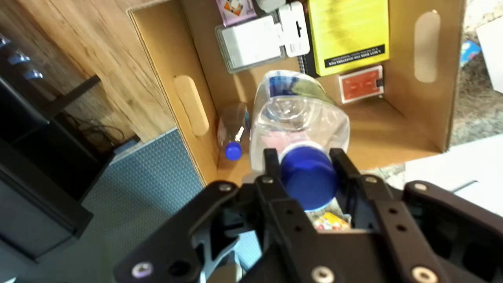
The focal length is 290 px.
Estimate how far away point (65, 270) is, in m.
2.29
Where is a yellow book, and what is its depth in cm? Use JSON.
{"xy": [349, 28], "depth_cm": 55.2}
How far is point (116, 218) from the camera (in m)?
2.01
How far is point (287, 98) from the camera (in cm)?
20.1
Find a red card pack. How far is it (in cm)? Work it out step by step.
Pixel: (360, 83)
Opposite edges: (339, 90), (383, 78)
Size in pixels = sqrt((383 - 339)^2 + (90 - 78)^2) = 46 px
True size ≈ 9.6 cm
Depth = focal length * true size / size in pixels = 290 * 9.6 / 46 = 60.5 cm
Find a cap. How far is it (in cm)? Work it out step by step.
Pixel: (308, 179)
Opposite edges: (293, 147), (323, 206)
Size in pixels = sqrt((323 - 293)^2 + (206 - 147)^2) = 66 px
True size ≈ 3.7 cm
Depth = focal length * true size / size in pixels = 290 * 3.7 / 66 = 16.3 cm
